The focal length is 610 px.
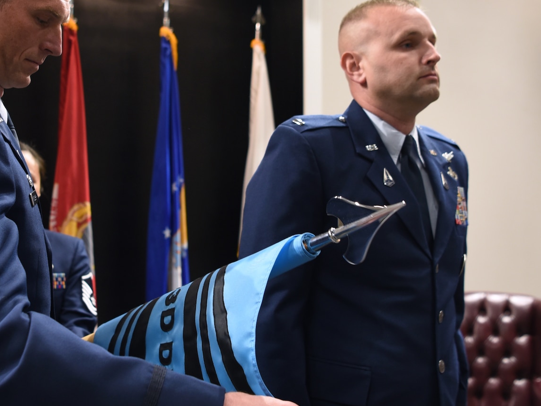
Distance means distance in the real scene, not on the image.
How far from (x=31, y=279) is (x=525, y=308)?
9.90ft

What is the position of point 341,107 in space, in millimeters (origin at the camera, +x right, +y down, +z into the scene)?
(447, -612, 4078)

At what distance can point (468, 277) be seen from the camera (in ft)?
15.5

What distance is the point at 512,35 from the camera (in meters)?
5.01

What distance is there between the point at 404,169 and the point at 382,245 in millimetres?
270

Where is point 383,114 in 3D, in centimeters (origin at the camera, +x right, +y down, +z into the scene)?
(29, -23, 168)

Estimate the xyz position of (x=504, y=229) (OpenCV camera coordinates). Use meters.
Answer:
(1.78, 0.21, 4.96)

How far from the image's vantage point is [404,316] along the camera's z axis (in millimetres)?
1452

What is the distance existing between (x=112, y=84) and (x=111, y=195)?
607 mm

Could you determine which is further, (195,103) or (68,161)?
(195,103)

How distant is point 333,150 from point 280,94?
227 cm

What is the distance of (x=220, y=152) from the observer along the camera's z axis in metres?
3.62

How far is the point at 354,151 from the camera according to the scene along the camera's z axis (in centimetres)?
156

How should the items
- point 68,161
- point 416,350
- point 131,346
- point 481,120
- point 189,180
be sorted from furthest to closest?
1. point 481,120
2. point 189,180
3. point 68,161
4. point 416,350
5. point 131,346

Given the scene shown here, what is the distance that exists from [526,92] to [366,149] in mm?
3990

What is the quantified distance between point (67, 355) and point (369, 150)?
106 cm

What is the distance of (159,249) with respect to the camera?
10.3 feet

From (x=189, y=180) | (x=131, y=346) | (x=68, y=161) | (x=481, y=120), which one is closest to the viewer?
(x=131, y=346)

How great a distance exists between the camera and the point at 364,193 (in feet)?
4.95

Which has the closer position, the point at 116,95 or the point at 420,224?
the point at 420,224

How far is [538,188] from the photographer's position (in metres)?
5.18

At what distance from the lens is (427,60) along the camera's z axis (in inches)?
65.2

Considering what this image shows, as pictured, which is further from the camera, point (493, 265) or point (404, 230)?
point (493, 265)
